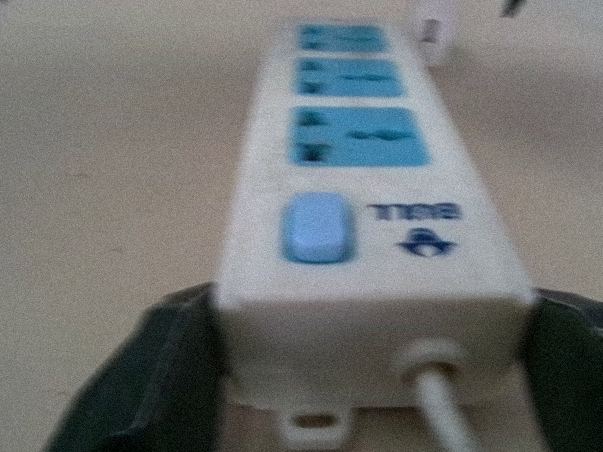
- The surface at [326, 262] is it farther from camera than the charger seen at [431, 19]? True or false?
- False.
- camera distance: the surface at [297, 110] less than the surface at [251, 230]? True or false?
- False.
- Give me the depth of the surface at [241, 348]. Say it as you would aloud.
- Nine centimetres.
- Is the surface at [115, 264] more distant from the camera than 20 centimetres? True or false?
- False.
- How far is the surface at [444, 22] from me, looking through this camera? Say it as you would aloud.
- Twenty-one centimetres.
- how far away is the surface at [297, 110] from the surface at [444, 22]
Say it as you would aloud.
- Twelve centimetres.
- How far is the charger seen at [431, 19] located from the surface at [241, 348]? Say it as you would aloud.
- Eighteen centimetres.
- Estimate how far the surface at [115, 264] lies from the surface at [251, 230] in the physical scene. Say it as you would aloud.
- Six centimetres.
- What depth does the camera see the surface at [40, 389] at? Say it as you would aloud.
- Ten centimetres.
